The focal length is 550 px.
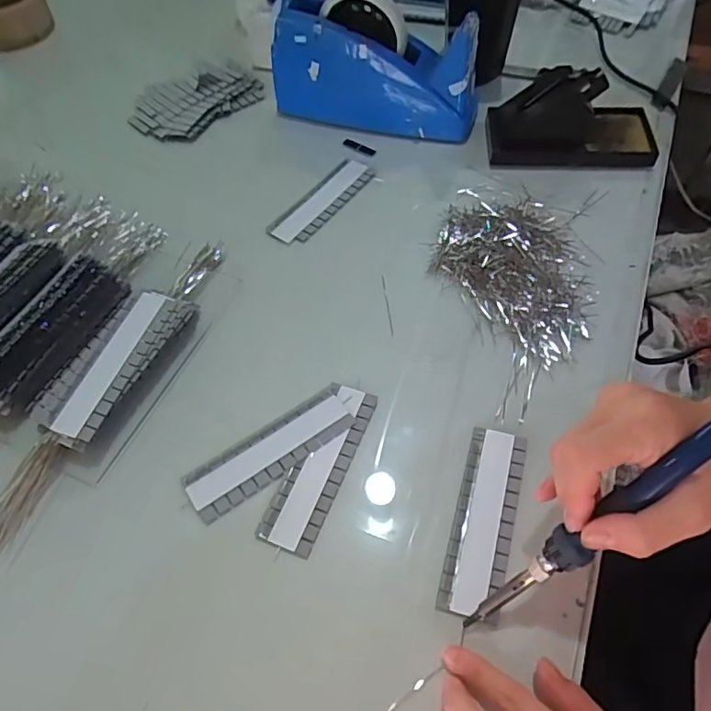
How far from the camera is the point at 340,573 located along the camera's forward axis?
1.152ft

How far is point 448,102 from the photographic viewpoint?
55.3 cm

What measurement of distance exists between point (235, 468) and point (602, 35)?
729 mm

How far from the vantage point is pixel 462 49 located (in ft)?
1.703

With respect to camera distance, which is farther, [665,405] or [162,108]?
[162,108]

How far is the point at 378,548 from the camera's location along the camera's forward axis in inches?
14.14

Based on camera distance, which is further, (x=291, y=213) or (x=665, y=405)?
(x=291, y=213)

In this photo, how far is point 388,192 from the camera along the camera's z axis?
0.540 m

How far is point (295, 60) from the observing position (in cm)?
54.8

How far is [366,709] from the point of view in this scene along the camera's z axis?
1.027 feet

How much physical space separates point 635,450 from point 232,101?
21.79 inches

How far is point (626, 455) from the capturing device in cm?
26.8

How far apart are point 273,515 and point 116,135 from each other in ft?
1.517

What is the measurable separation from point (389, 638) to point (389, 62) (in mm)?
501

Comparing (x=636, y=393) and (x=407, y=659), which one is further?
(x=407, y=659)

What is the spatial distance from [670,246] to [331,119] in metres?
0.689

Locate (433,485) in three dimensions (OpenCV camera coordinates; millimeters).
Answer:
(55, 91, 385)

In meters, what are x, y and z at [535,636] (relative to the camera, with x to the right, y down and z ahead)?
(0.108, 0.169, 0.330)

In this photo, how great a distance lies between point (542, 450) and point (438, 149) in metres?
0.349

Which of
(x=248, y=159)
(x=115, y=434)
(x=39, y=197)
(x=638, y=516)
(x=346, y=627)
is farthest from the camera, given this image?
(x=248, y=159)

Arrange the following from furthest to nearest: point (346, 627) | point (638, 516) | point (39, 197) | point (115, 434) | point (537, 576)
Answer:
point (39, 197)
point (115, 434)
point (346, 627)
point (537, 576)
point (638, 516)

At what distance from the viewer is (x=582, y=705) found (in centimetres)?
29.7

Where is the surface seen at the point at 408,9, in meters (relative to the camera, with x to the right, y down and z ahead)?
(0.067, -0.440, 0.695)
